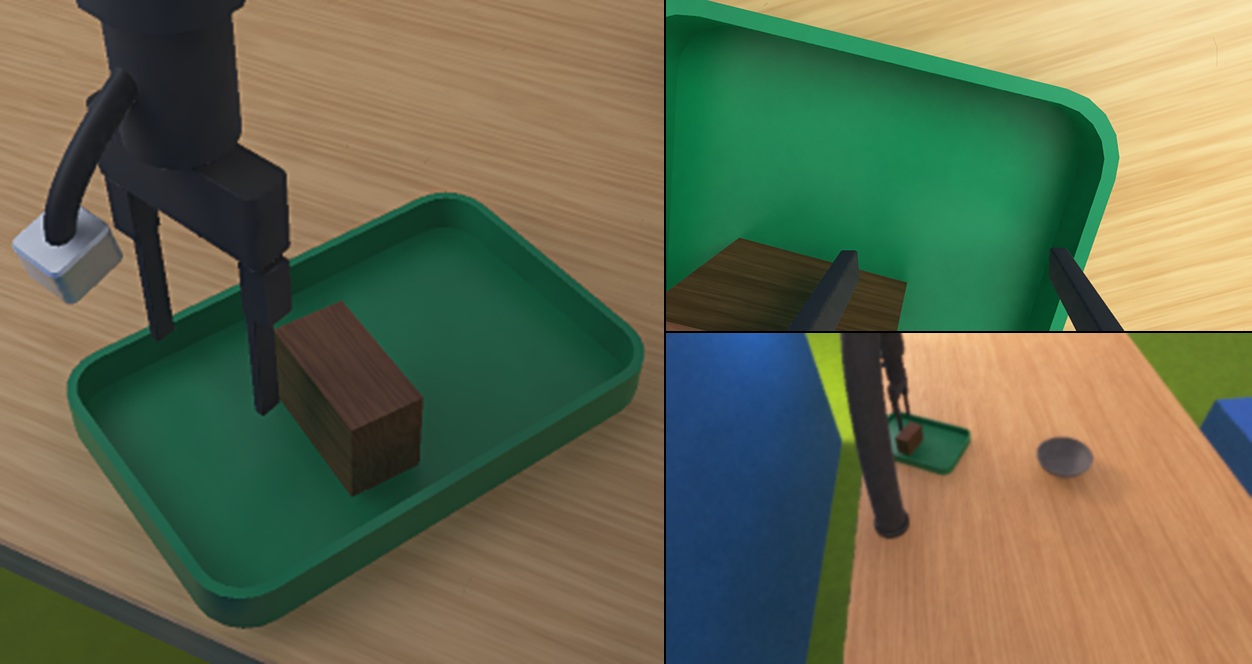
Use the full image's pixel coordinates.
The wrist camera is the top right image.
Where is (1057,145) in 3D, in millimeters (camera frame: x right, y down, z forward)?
(44, -9, 156)

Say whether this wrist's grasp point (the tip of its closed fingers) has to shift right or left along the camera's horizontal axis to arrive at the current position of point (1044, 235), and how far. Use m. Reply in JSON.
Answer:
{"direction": "right", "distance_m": 0.043}

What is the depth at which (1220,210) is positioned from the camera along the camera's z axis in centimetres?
16.9

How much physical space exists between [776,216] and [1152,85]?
17.9 centimetres

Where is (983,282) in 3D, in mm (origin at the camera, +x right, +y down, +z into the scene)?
(12, 57, 171)

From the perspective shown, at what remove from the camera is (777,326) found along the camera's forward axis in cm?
12.1

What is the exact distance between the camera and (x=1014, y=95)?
15.0 cm

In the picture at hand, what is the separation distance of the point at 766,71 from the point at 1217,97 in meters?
0.195

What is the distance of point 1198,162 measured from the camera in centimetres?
16.3

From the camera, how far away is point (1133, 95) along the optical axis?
15.5 cm

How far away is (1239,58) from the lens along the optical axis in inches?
6.00

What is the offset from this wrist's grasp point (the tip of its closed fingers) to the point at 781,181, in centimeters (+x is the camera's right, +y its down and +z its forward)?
(-7.8, -3.1, 1.8)

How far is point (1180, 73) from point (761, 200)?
194 millimetres

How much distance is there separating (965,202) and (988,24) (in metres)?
0.078

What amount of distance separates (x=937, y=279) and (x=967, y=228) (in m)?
0.031

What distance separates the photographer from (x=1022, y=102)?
15.1 cm

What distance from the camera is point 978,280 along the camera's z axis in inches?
6.72

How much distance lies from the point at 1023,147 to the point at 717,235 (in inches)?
5.74

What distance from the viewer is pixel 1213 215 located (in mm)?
169

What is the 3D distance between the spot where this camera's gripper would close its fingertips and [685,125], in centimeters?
12.8

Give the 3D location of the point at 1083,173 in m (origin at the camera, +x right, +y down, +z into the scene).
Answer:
(0.054, 0.003, 0.151)
